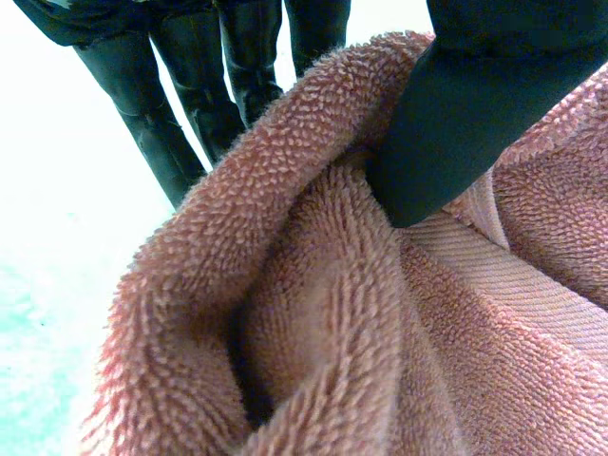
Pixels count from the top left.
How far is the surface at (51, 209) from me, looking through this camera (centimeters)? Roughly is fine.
56 cm

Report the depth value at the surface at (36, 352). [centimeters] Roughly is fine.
52 cm

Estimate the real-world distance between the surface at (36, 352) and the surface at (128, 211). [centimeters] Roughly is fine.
24 cm

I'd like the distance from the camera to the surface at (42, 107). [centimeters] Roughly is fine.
58 cm

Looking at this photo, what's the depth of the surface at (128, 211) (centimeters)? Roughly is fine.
61 cm

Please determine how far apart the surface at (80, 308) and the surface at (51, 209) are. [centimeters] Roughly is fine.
16 cm

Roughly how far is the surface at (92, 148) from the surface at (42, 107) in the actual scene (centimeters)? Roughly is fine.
9 cm

